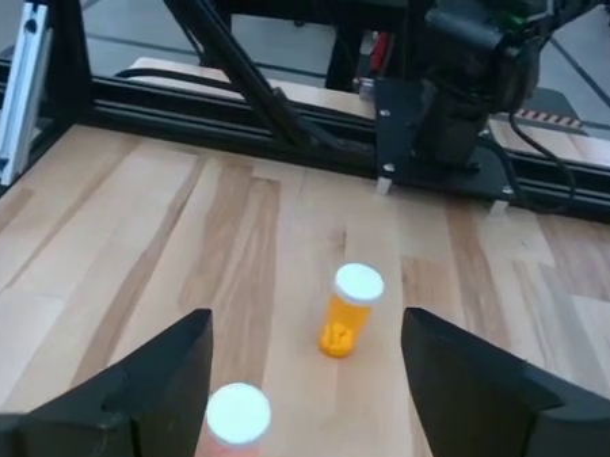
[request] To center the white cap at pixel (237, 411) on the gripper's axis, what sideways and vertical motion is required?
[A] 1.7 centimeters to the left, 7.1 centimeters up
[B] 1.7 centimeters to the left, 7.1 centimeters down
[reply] [B]
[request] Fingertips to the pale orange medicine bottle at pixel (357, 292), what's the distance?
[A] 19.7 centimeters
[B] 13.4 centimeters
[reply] [B]
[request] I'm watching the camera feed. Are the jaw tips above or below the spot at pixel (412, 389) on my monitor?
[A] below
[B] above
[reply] [B]
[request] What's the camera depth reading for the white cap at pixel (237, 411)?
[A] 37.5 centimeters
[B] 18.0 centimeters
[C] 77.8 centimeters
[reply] [B]
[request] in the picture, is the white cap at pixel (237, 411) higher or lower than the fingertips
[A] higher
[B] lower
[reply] [B]
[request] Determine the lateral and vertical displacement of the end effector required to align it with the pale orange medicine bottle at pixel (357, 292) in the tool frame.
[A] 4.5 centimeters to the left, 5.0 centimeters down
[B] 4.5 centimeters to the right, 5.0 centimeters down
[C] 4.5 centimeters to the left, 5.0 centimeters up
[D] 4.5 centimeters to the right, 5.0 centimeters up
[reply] [B]
